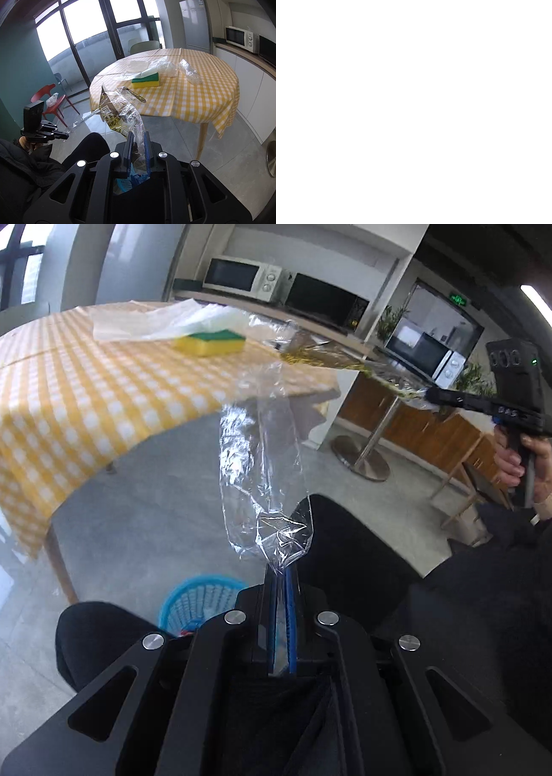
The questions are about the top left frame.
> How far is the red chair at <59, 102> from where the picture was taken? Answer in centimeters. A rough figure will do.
124 cm
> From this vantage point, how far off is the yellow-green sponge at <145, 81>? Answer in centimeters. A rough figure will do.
33 cm
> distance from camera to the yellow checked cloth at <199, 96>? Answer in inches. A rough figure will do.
10 in
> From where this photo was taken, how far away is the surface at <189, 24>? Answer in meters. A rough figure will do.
1.02 m
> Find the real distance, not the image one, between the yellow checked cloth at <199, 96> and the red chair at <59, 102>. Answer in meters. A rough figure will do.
1.63 m
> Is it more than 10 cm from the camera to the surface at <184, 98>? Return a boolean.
true
